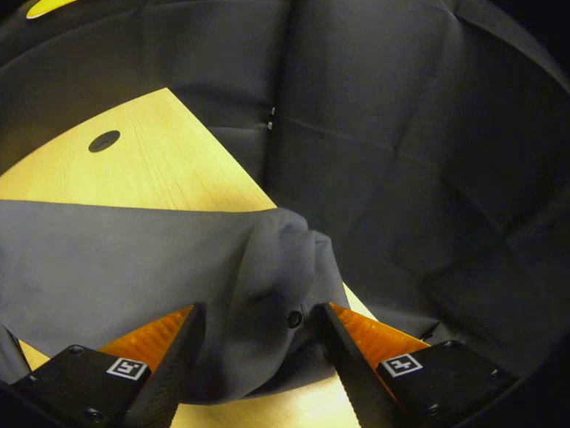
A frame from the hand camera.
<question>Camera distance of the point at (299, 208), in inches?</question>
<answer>22.8 in</answer>
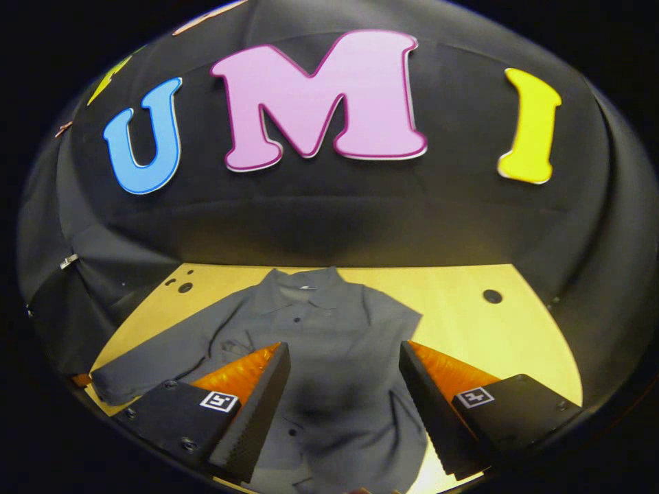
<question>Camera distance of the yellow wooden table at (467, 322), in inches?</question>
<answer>14.2 in</answer>
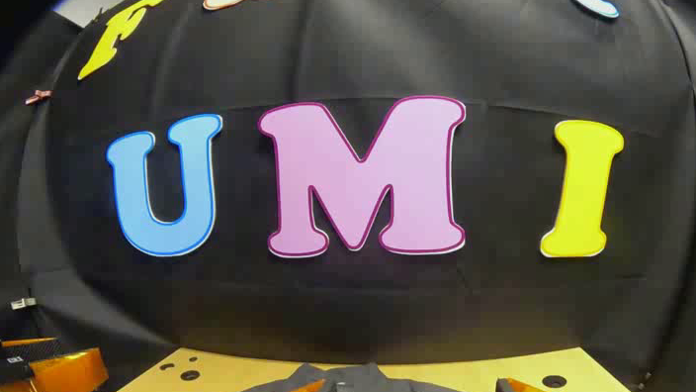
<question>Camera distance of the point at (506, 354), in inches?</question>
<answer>22.9 in</answer>
